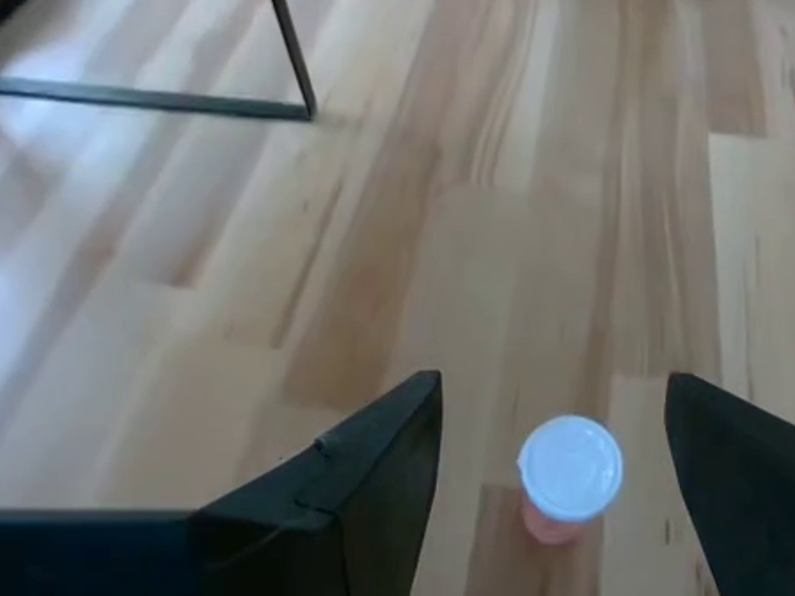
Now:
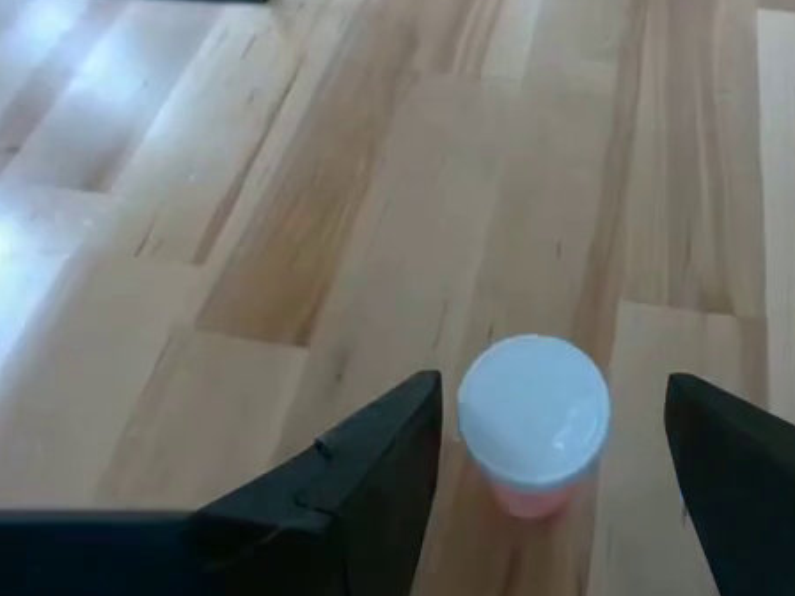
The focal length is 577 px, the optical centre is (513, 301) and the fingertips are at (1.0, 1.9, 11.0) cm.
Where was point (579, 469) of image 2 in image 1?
[598, 509]
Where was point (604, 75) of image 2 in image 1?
[592, 187]
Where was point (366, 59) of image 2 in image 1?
[400, 172]
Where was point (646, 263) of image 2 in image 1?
[632, 343]
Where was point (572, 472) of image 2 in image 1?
[593, 511]
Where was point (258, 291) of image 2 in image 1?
[327, 371]
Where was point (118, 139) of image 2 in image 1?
[196, 241]
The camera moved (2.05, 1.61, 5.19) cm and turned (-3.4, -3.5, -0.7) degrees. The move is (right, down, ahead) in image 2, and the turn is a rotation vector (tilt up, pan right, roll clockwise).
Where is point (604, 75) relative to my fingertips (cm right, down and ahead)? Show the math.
Match in image 1: (592, 187)
Lens distortion: small
Corrected for the turn = (592, 187) rotated by (3.4, 3.5, 0.7) degrees = (631, 151)
Disparity in y = 151 - 75 = 76 px
Pixels from centre = 151 - 301 = -150 px
Depth = (focal length × move down - pixels from centre × move ahead) / disparity = (577 × 1.61 - (-150) × 5.19) / 76 = (928.97 - (-778.5)) / 76 = 1707.47 / 76 = 22.5 cm
Right of the camera = (x - centre x) × depth / focal length = (604 - 513) × 22.5 / 577 = 3.5 cm
Down from the camera = (y - centre y) × depth / focal length = (75 - 301) × 22.5 / 577 = -8.8 cm
From the fingertips = (right, down, depth) - fingertips = (3.5, -8.8, 22.5) - (1.0, 1.9, 11.0) = (2.5, -10.7, 11.5) cm
Between the fingers? no
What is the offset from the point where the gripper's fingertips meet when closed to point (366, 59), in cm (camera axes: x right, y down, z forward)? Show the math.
Match in image 1: (400, 172)
Lens distortion: small
Corrected for the turn = (400, 172) rotated by (3.4, 3.5, 0.7) degrees = (437, 136)
Disparity in y = 136 - 59 = 77 px
Pixels from centre = 136 - 301 = -165 px
Depth = (focal length × move down - pixels from centre × move ahead) / disparity = (577 × 1.61 - (-165) × 5.19) / 77 = (928.97 - (-856.35)) / 77 = 1785.32 / 77 = 23.2 cm
Right of the camera = (x - centre x) × depth / focal length = (366 - 513) × 23.2 / 577 = -5.9 cm
Down from the camera = (y - centre y) × depth / focal length = (59 - 301) × 23.2 / 577 = -9.7 cm
From the fingertips = (right, down, depth) - fingertips = (-5.9, -9.7, 23.2) - (1.0, 1.9, 11.0) = (-6.9, -11.6, 12.2) cm
Between the fingers? no
